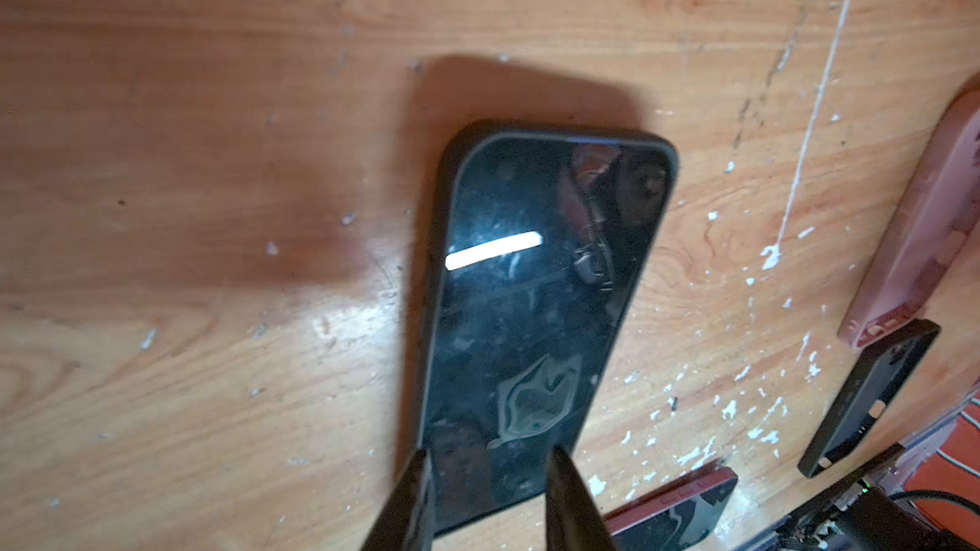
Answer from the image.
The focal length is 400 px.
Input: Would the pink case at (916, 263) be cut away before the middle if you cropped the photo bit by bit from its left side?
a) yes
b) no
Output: b
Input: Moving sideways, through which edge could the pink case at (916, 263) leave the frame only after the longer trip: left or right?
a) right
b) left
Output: b
